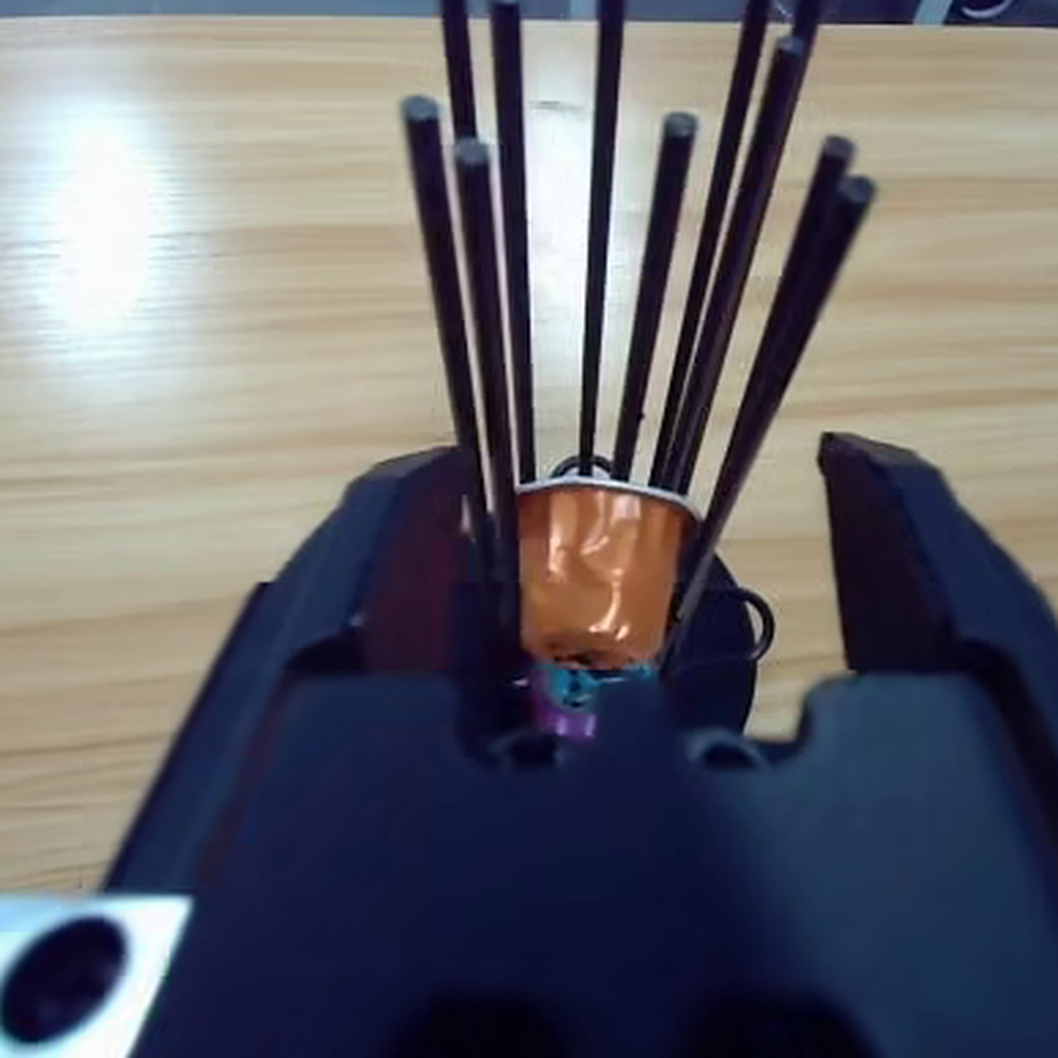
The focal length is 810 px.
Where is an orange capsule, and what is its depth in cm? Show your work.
Position in the image: (605, 572)
Edges: (522, 561), (673, 585)
Apparent span = √((673 - 522)² + (585 - 561)²) = 153 px
Physical span ≈ 2.2 cm
Distance from the camera = focal length × physical span / apparent span = 810 × 2.2 / 153 = 11.6 cm
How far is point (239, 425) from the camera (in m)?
0.288
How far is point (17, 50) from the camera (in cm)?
37.9
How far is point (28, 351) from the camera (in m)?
0.294
